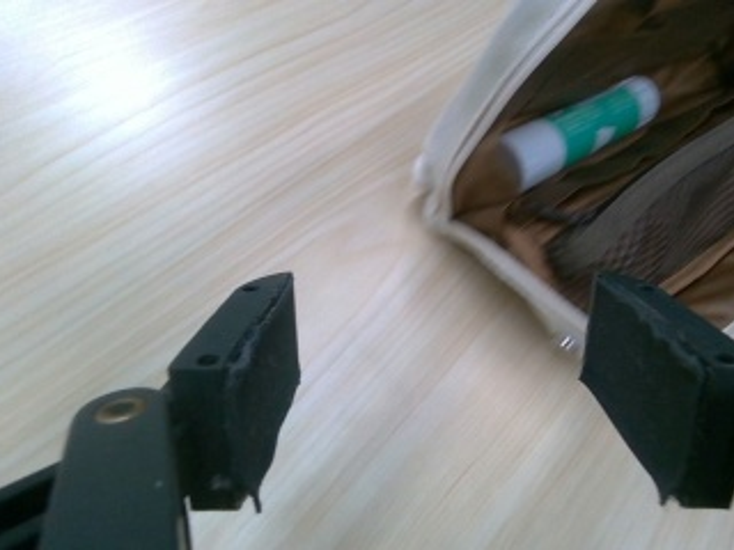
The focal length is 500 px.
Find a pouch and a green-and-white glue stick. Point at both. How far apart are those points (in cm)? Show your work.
Pouch: pixel (709, 207), depth ≈ 20.3 cm
Green-and-white glue stick: pixel (567, 134), depth ≈ 20.9 cm
Gap in the image plane ≈ 6.5 cm
Depth gap = 20.9 − 20.3 = 0.6 cm
Total distance = √(gap in the image plane² + depth gap²) = √(6.5² + 0.6²) = 6.5 cm
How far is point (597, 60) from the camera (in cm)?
20.4
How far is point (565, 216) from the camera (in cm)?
17.3
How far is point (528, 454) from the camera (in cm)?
17.1
